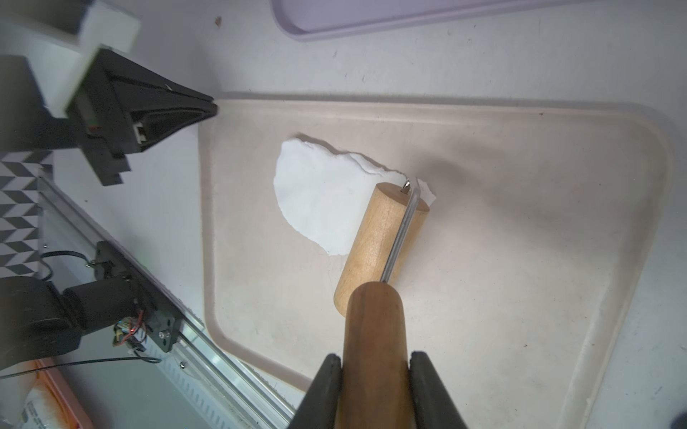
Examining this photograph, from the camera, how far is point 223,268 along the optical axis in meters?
0.301

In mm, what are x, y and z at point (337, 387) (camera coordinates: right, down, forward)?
(-5, 47, 73)

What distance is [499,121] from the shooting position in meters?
0.168

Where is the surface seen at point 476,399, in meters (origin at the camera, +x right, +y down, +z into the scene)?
(0.102, 0.138, 0.201)

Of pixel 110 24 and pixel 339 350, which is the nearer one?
pixel 110 24

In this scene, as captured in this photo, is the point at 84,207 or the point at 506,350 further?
the point at 84,207

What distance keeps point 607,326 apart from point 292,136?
27.9cm

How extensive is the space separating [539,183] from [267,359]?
32.0cm

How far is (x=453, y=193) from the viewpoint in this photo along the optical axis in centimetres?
18.5

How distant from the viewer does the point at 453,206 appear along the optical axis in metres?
0.187

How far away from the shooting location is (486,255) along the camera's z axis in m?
0.183

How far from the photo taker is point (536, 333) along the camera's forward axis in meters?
0.177

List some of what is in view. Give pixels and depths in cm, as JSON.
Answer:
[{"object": "wooden roller", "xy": [378, 237], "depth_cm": 15.3}, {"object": "dough", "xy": [315, 196], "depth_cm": 23.1}]

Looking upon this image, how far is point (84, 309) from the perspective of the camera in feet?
1.003

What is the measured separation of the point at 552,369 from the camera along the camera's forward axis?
17.7 centimetres

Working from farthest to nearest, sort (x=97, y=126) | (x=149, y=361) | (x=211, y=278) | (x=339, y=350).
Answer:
(x=149, y=361), (x=211, y=278), (x=339, y=350), (x=97, y=126)

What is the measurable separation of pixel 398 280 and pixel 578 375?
0.138 metres

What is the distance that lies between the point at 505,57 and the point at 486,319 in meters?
0.177
